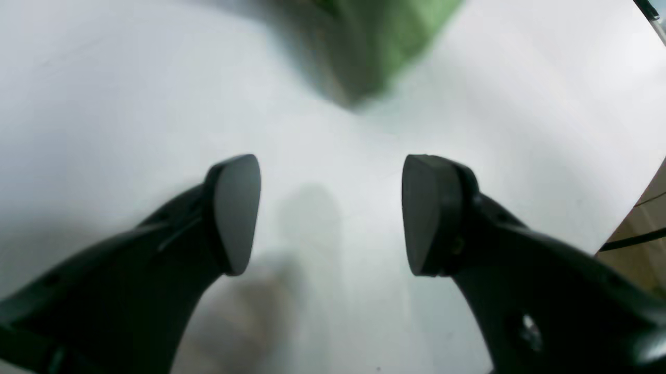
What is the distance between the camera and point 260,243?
15.2cm

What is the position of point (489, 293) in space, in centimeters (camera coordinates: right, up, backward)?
(4.0, -2.7, -7.4)

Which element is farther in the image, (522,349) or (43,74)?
(43,74)

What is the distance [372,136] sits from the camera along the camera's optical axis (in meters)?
0.19

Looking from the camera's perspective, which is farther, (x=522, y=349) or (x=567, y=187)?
(x=567, y=187)

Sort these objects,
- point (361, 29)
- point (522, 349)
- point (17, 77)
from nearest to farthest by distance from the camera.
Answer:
point (522, 349) → point (17, 77) → point (361, 29)

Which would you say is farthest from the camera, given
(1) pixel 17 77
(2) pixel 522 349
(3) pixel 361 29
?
(3) pixel 361 29

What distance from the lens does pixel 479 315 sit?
0.254 feet

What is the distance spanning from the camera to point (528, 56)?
26.1cm

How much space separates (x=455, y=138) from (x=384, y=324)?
14.0cm

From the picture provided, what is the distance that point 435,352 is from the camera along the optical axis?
0.16 meters

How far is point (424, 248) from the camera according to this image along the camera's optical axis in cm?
8.4

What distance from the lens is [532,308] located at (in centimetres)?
6.1

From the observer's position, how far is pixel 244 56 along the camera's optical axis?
0.18m

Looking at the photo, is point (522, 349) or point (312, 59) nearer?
point (522, 349)

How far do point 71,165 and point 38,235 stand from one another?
3.4 cm

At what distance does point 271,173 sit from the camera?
16.3 cm

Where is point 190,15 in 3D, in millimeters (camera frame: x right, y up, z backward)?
(-92, 109, -175)

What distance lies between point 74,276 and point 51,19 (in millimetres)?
188

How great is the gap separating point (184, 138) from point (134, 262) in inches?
4.35

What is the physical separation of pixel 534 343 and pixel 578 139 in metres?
0.28

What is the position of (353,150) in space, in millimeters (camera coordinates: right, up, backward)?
(10, 26, -184)

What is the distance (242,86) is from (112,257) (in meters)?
0.14
